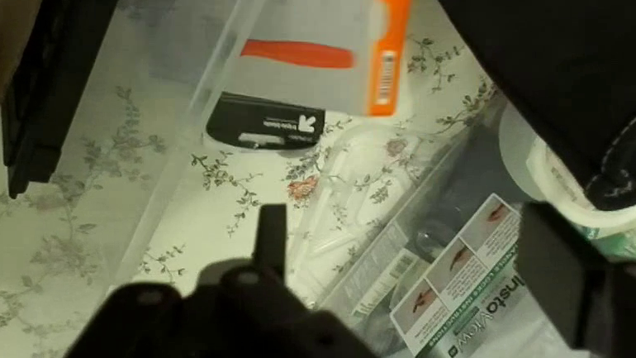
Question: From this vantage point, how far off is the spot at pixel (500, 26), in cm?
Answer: Around 39.1 centimeters.

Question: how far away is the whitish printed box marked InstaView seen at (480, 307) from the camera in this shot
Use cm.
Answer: It's roughly 51.7 centimeters from the lens.

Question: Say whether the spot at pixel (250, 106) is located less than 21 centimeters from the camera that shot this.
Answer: no

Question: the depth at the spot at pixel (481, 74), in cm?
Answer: It's 60.4 centimeters away.

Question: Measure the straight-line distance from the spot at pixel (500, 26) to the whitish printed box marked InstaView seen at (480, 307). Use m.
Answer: roughly 0.241 meters

